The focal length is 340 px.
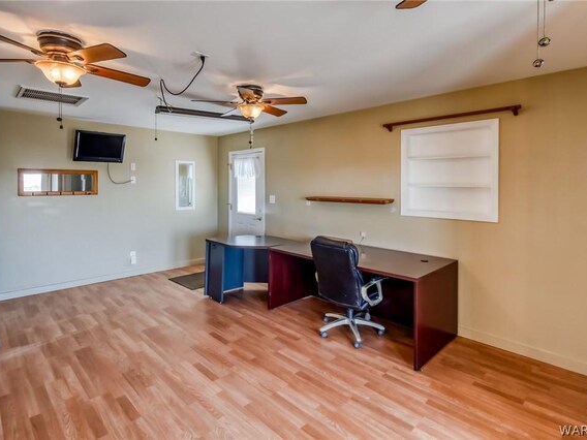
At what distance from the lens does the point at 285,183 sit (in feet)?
16.5

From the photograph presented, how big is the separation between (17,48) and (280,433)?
3062mm

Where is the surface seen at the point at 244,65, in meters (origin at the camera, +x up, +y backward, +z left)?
(1.20, -2.62, 0.38)

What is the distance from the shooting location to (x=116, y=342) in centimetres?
314

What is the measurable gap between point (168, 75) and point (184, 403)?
8.38ft

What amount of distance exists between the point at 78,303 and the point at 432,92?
4711mm

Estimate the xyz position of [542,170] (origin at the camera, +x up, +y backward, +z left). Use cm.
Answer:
(41, -285, -207)

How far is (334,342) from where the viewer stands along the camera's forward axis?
3225 millimetres

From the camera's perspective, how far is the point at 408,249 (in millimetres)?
3696

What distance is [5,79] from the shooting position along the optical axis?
2935 millimetres

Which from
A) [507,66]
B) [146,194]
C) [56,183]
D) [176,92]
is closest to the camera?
[507,66]

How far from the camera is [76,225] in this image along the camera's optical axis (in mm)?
4764

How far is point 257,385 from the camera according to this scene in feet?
8.20

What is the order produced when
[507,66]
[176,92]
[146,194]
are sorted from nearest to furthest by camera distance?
[507,66]
[176,92]
[146,194]

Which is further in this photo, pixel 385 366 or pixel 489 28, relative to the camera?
pixel 385 366

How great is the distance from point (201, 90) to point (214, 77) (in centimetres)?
42

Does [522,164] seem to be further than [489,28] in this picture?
Yes

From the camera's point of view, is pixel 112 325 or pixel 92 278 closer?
pixel 112 325

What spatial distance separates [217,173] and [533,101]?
493 centimetres

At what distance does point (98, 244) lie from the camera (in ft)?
16.4

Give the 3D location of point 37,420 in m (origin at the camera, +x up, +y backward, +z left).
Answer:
(-1.26, -2.09, 1.60)

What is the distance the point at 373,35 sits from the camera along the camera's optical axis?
2147mm

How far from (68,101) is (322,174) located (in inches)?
121
